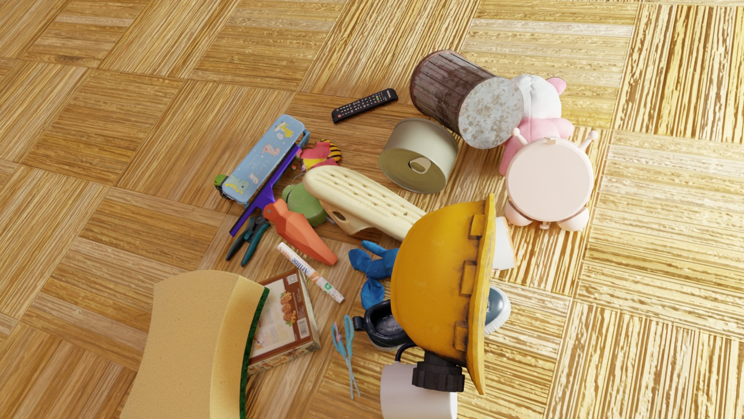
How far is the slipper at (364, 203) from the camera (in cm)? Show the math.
Edges: (305, 173), (406, 235)
Actual size parallel to the image plane ≈ 21.1 cm
Size in pixels = sqrt((406 - 305)^2 + (235 - 173)^2) = 119 px
Focal length ≈ 530 px
Distance from the camera = focal length * actual size / size in pixels = 530 * 21.1 / 119 = 94.0 cm
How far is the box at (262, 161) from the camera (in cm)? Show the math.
Edges: (225, 198), (301, 122)
Actual size parallel to the image plane ≈ 21.2 cm
Size in pixels = sqrt((301 - 225)^2 + (198 - 122)^2) = 107 px
Distance from the camera = focal length * actual size / size in pixels = 530 * 21.2 / 107 = 105.0 cm
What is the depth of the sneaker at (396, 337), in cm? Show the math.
Edges: (354, 330), (510, 302)
Actual size parallel to the image plane ≈ 24.2 cm
Size in pixels = sqrt((510 - 354)^2 + (330 - 302)^2) = 158 px
Distance from the camera = focal length * actual size / size in pixels = 530 * 24.2 / 158 = 81.2 cm
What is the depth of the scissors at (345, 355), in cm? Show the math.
Edges: (344, 316), (353, 397)
Actual size parallel to the image plane ≈ 12.4 cm
Size in pixels = sqrt((353 - 344)^2 + (397 - 316)^2) = 81 px
Distance from the camera = focal length * actual size / size in pixels = 530 * 12.4 / 81 = 81.1 cm
